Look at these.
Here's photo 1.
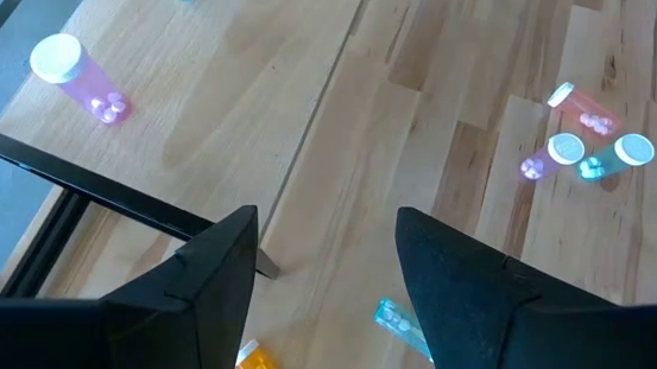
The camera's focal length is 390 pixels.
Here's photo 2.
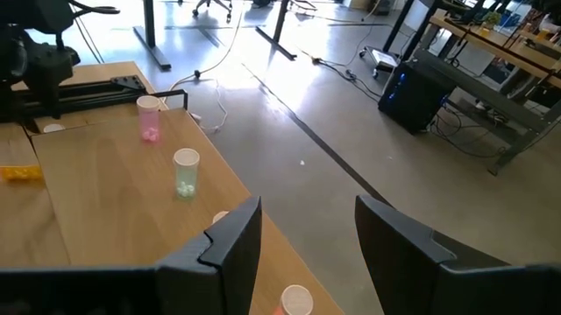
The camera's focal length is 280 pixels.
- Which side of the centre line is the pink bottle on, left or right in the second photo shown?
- Left.
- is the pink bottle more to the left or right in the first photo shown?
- Left.
